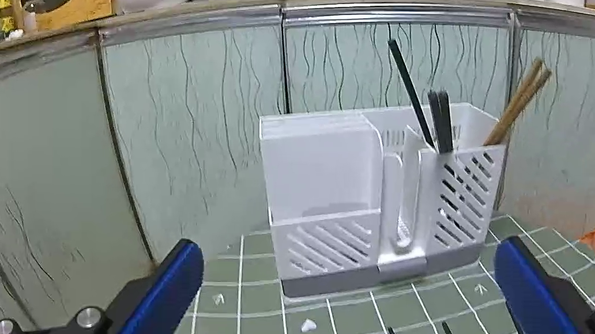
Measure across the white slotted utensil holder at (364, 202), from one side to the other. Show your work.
Real size: about 18.5 cm
Edges: (379, 108), (398, 278)
Size in pixels = sqrt((398 - 379)^2 + (278 - 108)^2) = 171 px
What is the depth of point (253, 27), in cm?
64.2
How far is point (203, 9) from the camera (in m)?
0.627
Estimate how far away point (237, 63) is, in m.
0.669
